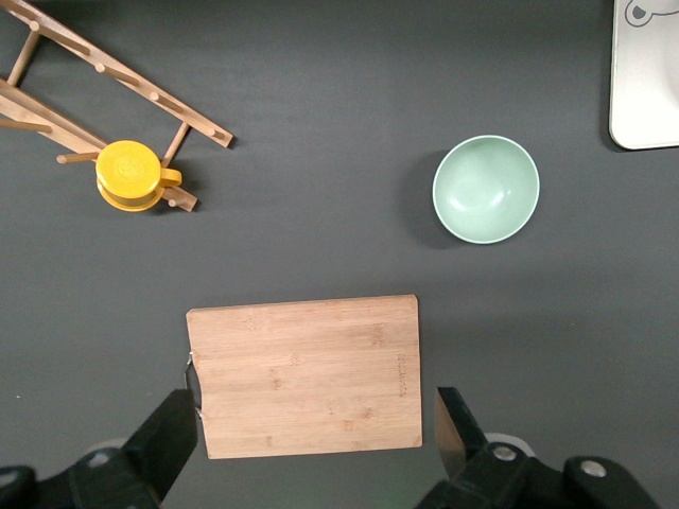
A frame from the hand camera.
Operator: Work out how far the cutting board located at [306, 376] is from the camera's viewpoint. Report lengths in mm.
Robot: Approx. 604 mm
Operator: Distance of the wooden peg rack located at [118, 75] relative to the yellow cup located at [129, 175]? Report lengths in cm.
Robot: Approx. 11.8 cm
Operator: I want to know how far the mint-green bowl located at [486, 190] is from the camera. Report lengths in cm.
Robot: Approx. 55.6 cm
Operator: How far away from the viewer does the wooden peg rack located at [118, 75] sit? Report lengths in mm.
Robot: Approx. 468 mm
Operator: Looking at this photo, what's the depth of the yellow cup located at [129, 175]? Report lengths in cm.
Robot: Approx. 45.9 cm
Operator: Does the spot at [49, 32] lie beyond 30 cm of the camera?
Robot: Yes
